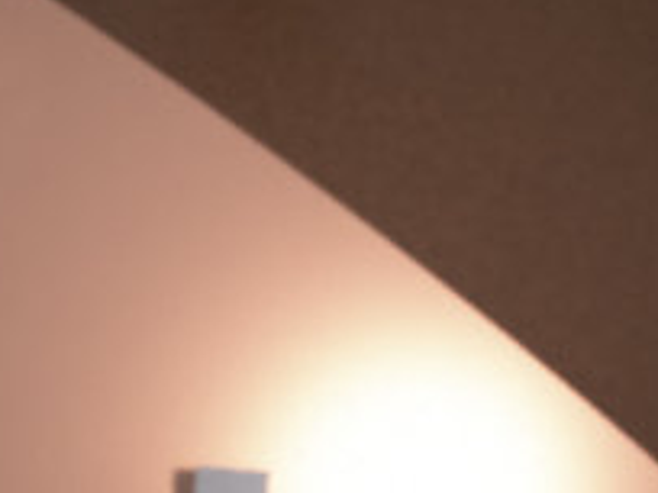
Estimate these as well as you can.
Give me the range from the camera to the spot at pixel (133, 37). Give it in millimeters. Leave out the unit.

1351

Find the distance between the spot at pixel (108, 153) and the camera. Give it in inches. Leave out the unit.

12.4

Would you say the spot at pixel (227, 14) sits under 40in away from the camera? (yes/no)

no

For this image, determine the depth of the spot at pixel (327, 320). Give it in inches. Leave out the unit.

11.9

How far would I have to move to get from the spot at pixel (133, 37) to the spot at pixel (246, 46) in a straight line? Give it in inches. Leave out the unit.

8.4

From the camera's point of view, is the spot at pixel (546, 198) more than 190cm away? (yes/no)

no

